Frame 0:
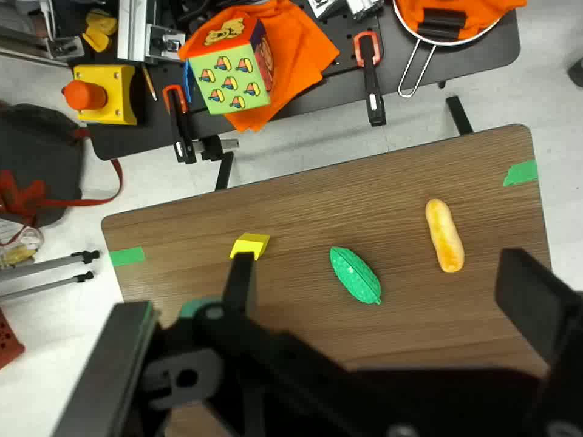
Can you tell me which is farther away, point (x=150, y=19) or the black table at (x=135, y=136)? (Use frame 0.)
The black table at (x=135, y=136)
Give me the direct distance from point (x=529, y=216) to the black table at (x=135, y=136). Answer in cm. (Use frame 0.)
55.6 cm
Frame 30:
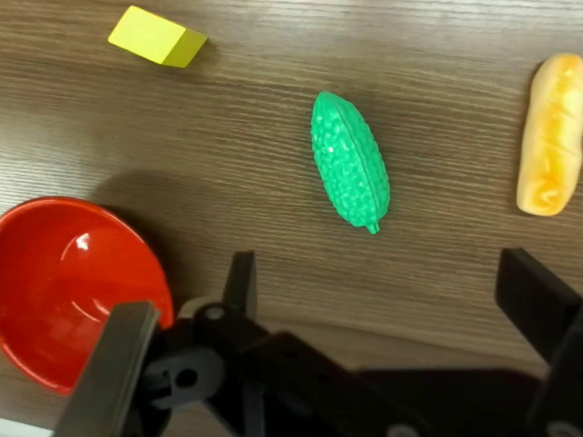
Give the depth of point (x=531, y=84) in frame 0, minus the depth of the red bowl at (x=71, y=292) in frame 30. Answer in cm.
80.1 cm
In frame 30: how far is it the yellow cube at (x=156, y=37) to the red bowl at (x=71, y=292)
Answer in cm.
22.0 cm
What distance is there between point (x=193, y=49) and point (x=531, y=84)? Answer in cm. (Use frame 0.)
102.6 cm
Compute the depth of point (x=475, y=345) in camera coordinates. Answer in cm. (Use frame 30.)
33.4 cm
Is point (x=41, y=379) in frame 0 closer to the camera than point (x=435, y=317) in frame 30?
No
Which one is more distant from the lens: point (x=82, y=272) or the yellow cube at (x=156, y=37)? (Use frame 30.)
Point (x=82, y=272)
